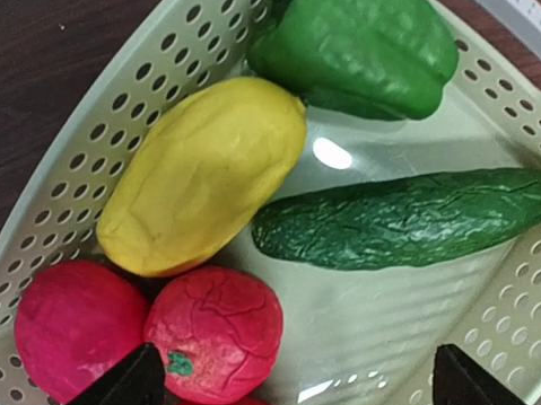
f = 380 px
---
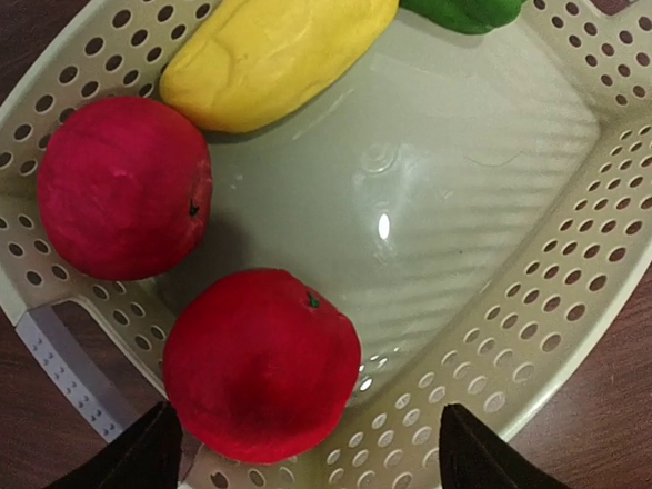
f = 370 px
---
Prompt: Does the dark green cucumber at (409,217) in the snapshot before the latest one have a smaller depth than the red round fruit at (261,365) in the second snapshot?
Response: No.

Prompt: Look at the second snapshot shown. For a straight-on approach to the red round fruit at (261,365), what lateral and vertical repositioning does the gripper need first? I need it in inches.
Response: left 0.6 / up 0.0

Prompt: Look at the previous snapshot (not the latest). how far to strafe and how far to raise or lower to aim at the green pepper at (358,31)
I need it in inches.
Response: right 0.9 / up 3.1

